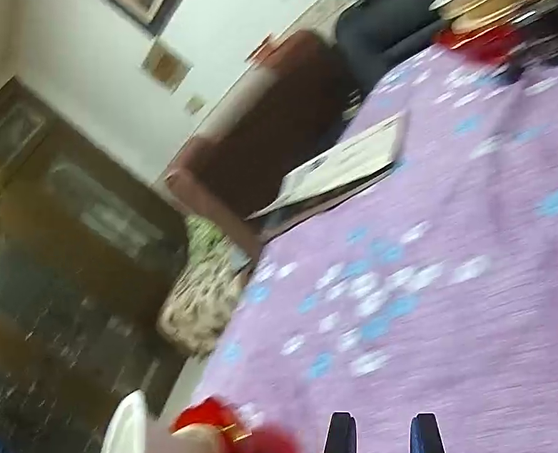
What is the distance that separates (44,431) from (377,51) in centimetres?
288.8

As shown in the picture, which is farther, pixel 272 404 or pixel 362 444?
pixel 272 404

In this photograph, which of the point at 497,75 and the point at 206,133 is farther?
the point at 206,133

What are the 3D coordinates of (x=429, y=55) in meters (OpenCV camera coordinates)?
(0.221, -0.284, 0.641)

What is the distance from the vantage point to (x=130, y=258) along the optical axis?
3185 millimetres

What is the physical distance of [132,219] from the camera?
10.783ft

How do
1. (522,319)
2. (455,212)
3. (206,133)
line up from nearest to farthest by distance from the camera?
1. (522,319)
2. (455,212)
3. (206,133)

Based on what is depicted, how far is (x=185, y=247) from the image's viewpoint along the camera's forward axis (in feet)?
11.233

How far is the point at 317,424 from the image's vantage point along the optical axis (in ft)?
0.870

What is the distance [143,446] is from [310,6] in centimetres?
195.9

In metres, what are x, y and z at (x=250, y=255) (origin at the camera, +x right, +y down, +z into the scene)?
(-0.105, 0.104, 1.611)

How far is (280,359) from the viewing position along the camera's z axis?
14.30 inches

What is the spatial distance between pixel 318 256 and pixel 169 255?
3.043 metres

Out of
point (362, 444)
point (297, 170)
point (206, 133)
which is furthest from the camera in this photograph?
point (206, 133)

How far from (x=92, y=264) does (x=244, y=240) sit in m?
1.944

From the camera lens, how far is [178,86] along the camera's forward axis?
101.55 inches

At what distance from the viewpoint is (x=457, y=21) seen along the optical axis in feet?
1.556

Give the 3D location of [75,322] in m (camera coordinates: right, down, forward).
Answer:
(-1.458, 0.583, 2.824)

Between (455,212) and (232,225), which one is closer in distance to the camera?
(455,212)

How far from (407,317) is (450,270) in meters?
0.042

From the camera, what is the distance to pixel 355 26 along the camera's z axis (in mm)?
1556

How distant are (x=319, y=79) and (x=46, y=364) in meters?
2.435

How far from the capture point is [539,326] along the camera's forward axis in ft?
0.598
